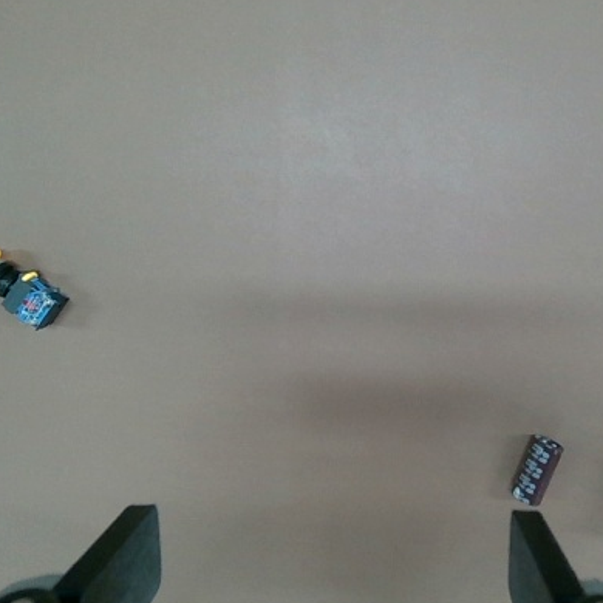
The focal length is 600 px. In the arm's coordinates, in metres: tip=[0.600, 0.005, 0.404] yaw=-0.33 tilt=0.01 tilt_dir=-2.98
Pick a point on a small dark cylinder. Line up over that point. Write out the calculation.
Small dark cylinder: pixel (540, 469)
Going straight down, the gripper lands at: (369, 318)
Error right in the image ≈ 0.159 m
Error up in the image ≈ -0.141 m
Image right, in the arm's axes = (cos(yaw), sin(yaw)) = (cos(-0.33), sin(-0.33)) = (0.946, -0.324)
Image up, in the arm's axes = (-sin(yaw), cos(yaw)) = (0.324, 0.946)
Move = error right × image right + error up × image up = 0.159 × (0.946, -0.324) + (-0.141) × (0.324, 0.946) = (0.105, -0.185) m
Target = tip + move = (0.600, 0.005) + (0.105, -0.185) = (0.705, -0.180) m
Distance to move = √(0.105² + (-0.185)²) = 0.213 m
Already lined up (within 0.02 m)? 0.213 ≥ 0.02, so no
